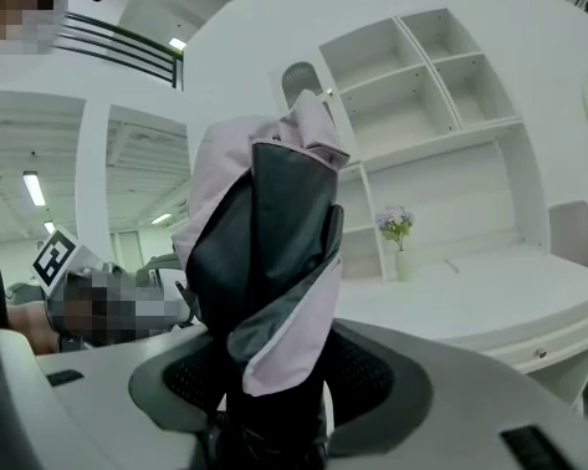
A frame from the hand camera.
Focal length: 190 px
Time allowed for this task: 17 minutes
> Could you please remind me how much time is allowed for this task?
The time allowed for this task is 17 minutes.
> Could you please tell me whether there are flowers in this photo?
Yes, there is a small bunch of flowers in front of the shelving.
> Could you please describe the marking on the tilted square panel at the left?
It has a black-and-white blocky square pattern, like a printed visual marker.
> Does the spot at column 167, row 70 appear deeper in the image than the folded pink-and-black umbrella located at column 264, row 233? Format: JSON
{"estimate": true}
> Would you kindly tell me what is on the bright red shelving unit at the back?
The shelving unit is actually white rather than red, and most of its compartments look empty.
